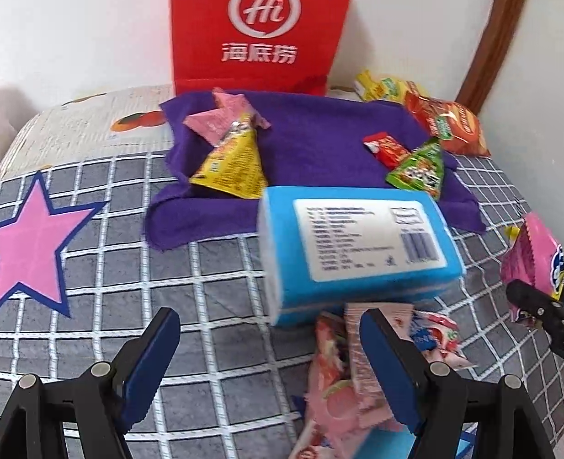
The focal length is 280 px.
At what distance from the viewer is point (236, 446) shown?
139mm

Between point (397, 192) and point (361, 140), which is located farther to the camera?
point (361, 140)

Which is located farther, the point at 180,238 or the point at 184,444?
the point at 180,238

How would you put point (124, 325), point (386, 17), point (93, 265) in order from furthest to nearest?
point (386, 17), point (93, 265), point (124, 325)

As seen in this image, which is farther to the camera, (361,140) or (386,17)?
(386,17)

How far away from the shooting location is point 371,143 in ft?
1.124

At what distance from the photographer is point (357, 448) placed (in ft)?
0.415

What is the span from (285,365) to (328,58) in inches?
14.86

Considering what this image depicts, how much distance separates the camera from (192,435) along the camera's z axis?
0.139 metres

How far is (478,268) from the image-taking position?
26.9cm

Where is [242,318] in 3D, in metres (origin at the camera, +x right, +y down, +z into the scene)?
(-0.029, 0.066, 0.199)

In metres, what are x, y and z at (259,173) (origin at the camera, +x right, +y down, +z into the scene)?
(-0.019, -0.048, 0.237)

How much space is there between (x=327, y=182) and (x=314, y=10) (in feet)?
0.747

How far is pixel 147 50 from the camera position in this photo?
1.156 ft

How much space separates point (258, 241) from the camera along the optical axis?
9.55 inches

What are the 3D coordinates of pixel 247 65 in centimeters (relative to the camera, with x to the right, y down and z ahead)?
(-4.3, -21.9, 32.7)

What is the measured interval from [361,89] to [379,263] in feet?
1.342

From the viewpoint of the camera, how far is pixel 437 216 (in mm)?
219

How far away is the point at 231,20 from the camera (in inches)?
10.55

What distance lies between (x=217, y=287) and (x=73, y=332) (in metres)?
0.124

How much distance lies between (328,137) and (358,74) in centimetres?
22.1

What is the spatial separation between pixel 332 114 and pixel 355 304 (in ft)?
0.976

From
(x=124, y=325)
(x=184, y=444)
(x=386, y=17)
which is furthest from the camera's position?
(x=386, y=17)
